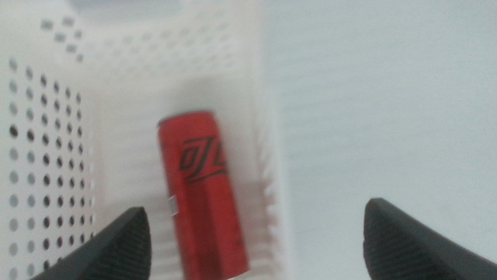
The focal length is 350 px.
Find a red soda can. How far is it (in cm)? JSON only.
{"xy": [211, 242], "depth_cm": 25.3}
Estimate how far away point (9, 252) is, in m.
0.209
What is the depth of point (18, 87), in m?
0.231
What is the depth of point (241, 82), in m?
0.340
